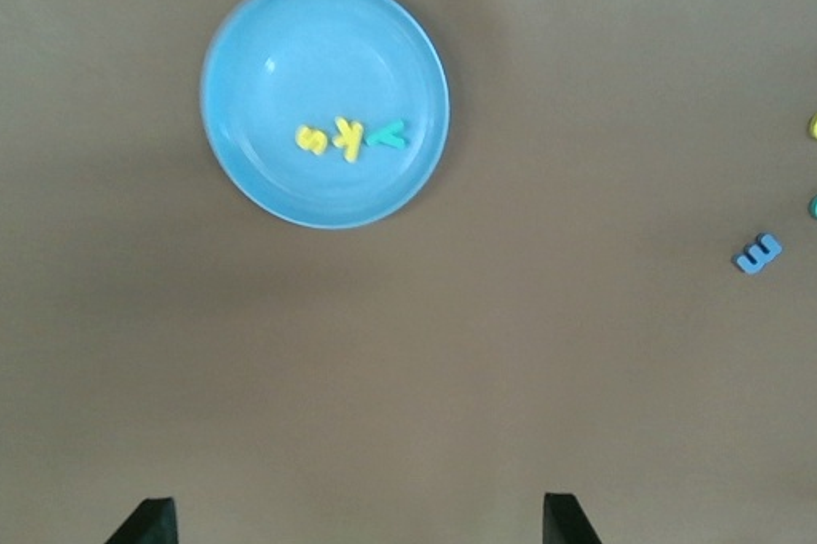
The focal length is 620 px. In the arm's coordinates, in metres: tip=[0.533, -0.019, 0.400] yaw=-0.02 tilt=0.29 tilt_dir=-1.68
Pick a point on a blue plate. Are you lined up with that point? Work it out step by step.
Blue plate: at (313, 51)
Going straight down, the gripper lands at: (400, 178)
Offset right in the picture ≈ -0.069 m
Offset up in the picture ≈ 0.104 m
Picture right, in the arm's axes = (cos(yaw), sin(yaw)) = (cos(-0.02), sin(-0.02)) = (1.000, -0.020)
Picture up, in the arm's axes = (-sin(yaw), cos(yaw)) = (0.020, 1.000)
Move = offset right × picture right + offset up × picture up = -0.069 × (1.000, -0.020) + 0.104 × (0.020, 1.000) = (-0.067, 0.105) m
Goal = tip + move = (0.533, -0.019) + (-0.067, 0.105) = (0.466, 0.086) m
Distance to move = √((-0.067)² + 0.105²) = 0.125 m
Lined up (within 0.02 m)? 0.125 ≥ 0.02, so no
